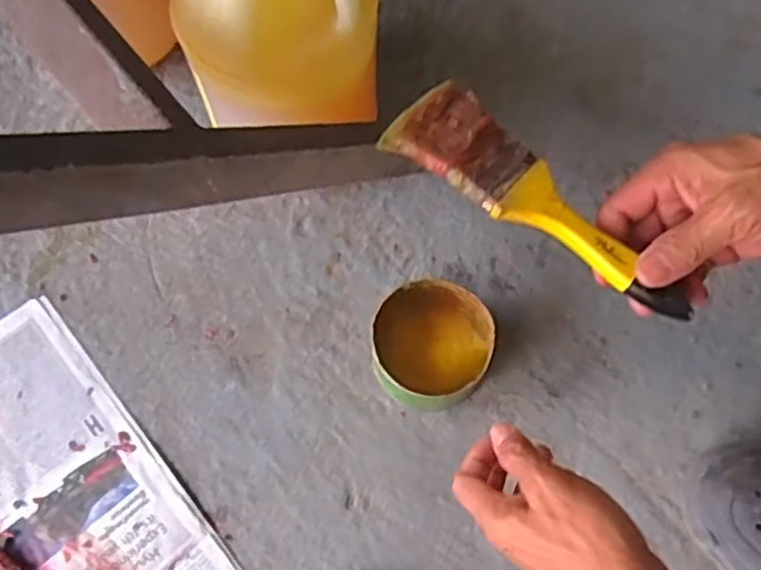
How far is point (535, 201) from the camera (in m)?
0.402
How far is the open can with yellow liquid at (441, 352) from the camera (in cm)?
61.3
